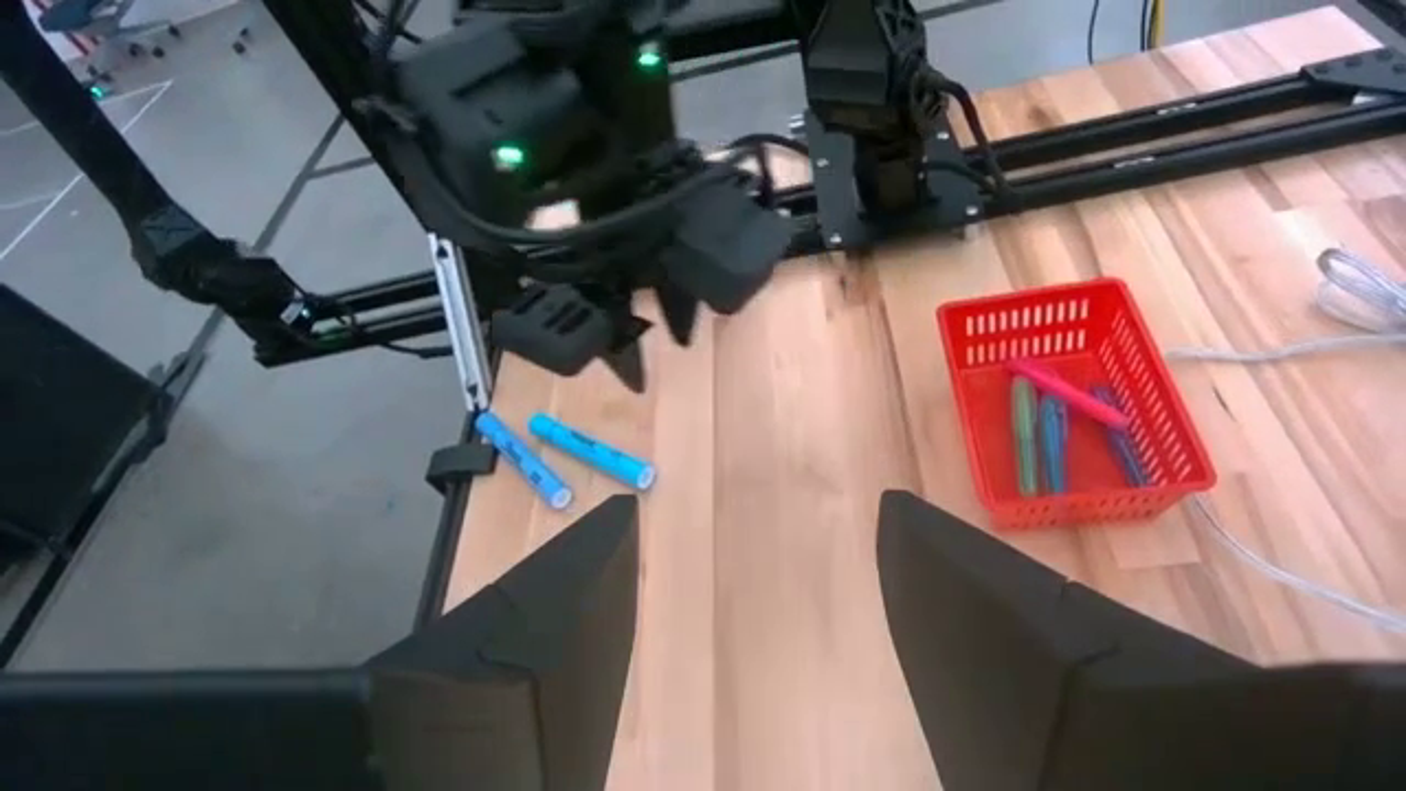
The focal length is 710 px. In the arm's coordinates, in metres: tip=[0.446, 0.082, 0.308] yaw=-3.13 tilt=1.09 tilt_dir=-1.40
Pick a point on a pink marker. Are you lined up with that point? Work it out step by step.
Pink marker: at (1046, 381)
Spot straight below the gripper: below the picture
Error right in the picture ≈ 0.138 m
Error up in the picture ≈ 0.252 m
Picture right, in the arm's axes = (cos(yaw), sin(yaw)) = (cos(-3.13), sin(-3.13)) = (-1.000, -0.012)
Picture up, in the arm's axes = (-sin(yaw), cos(yaw)) = (0.012, -1.000)
Move = error right * picture right + error up * picture up = 0.138 * (-1.000, -0.012) + 0.252 * (0.012, -1.000) = (-0.135, -0.254) m
Goal = tip + move = (0.446, 0.082) + (-0.135, -0.254) = (0.311, -0.172) m
Distance to move = sqrt((-0.135)^2 + (-0.254)^2) = 0.288 m
Lined up (within 0.02 m)? 0.288 >= 0.02, so no
